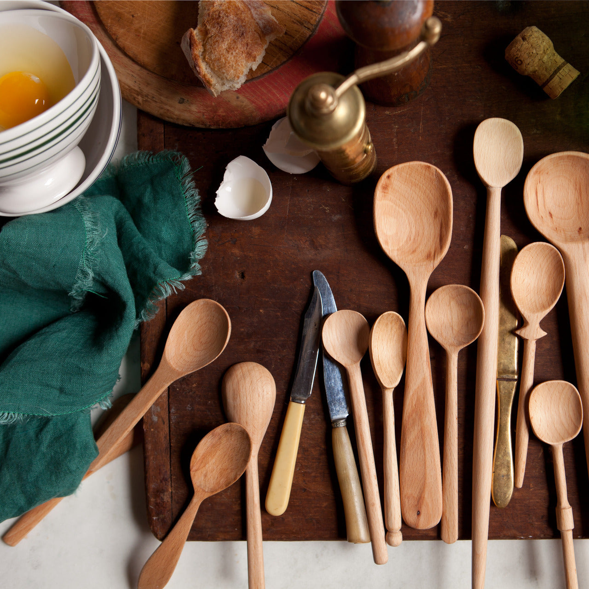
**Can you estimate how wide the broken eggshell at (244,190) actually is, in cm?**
Width-wise, the broken eggshell at (244,190) comes in at 4.4 centimeters.

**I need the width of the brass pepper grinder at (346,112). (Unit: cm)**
Side to side, the width of the brass pepper grinder at (346,112) is about 5.7 centimeters.

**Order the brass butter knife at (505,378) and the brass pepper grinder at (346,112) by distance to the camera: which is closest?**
Checking the brass butter knife at (505,378) against the brass pepper grinder at (346,112), the one with less depth is the brass pepper grinder.

